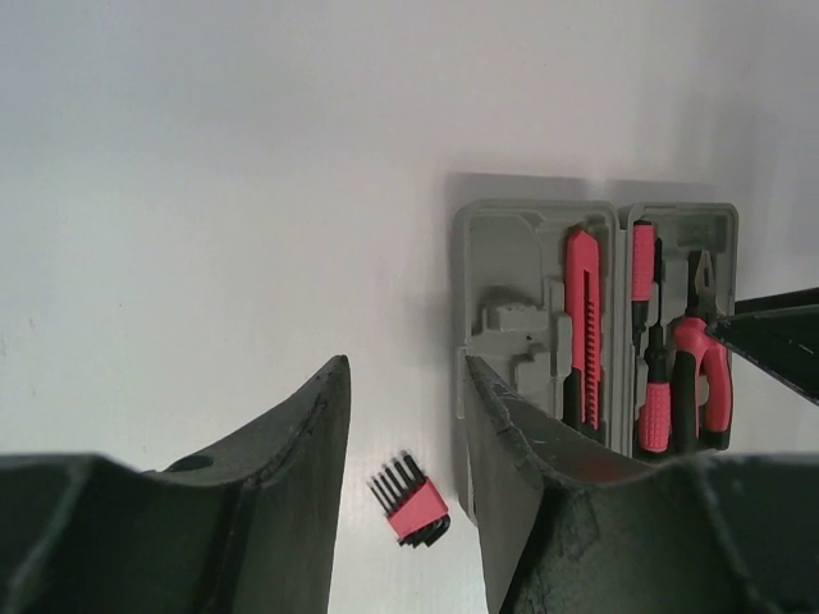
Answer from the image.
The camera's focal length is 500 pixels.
fingertip-to-tool case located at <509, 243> lateral offset (cm): right 6
fingertip-to-thin red-handled screwdriver located at <655, 415> lateral offset (cm): right 18
fingertip-to-thick red-handled screwdriver located at <644, 229> lateral offset (cm): right 16
fingertip-to-pliers lateral offset (cm): right 22
TCP to the pliers along tool axis (cm): 13
camera depth of the thick red-handled screwdriver located at <644, 229> (cm): 34
